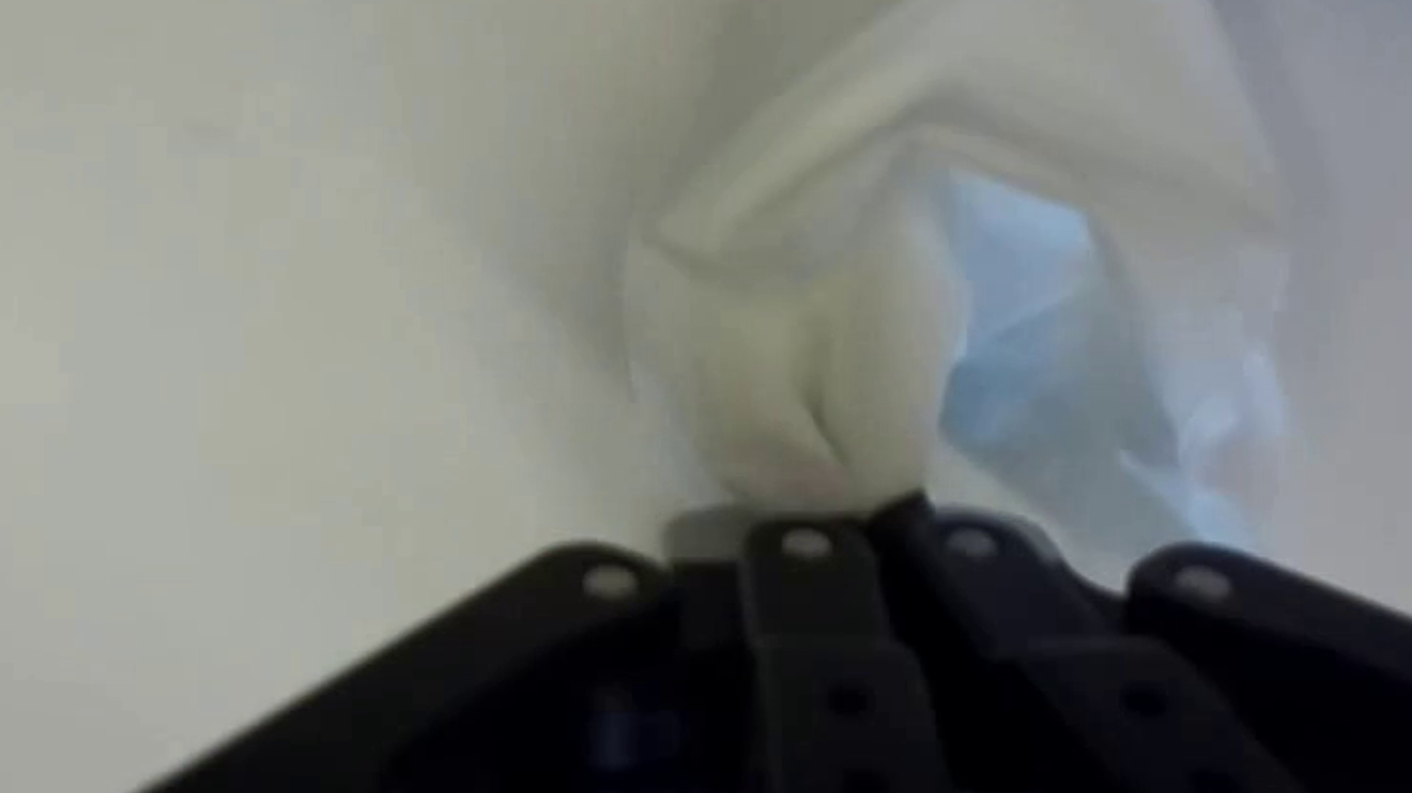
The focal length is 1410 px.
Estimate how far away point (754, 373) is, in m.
0.149
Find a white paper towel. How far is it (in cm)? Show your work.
Location: (959, 265)
Endpoints: (628, 315), (1268, 167)
Span in the image = √((1268 − 628)² + (315 − 167)²) = 657 px
True span ≈ 7.6 cm
Depth = focal length × true span ÷ span in the image = 1410 × 7.6 ÷ 657 = 16.3 cm
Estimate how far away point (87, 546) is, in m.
0.190
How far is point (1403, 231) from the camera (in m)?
0.166
